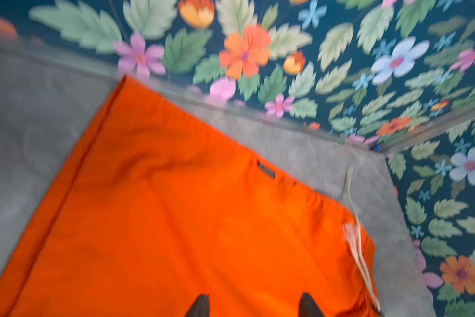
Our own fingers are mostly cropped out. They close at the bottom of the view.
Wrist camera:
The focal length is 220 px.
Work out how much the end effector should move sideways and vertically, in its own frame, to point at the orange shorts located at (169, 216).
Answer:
left: 9.5 cm; down: 5.6 cm
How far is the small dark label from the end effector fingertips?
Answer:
27.4 cm
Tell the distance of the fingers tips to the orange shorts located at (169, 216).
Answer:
18.2 cm
